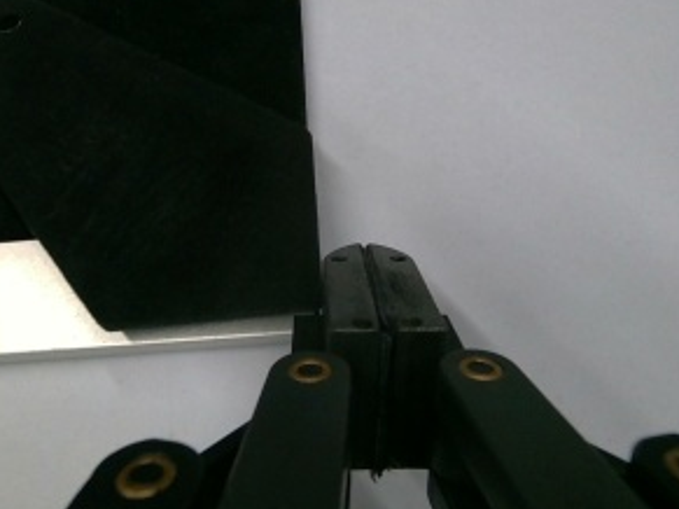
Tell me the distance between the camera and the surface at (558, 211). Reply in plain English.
Roughly 13.2 centimetres.
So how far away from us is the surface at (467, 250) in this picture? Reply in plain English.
About 12.7 centimetres.
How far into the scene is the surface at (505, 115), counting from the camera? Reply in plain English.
It's 14.5 centimetres away.
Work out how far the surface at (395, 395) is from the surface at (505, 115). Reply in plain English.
10.1 centimetres
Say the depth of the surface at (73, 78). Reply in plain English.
That's 14.3 centimetres.
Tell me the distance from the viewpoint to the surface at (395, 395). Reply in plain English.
Close to 7.5 centimetres.
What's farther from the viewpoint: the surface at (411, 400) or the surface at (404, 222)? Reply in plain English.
The surface at (404, 222) is further away.
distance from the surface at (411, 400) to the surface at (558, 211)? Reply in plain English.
roughly 7.9 centimetres
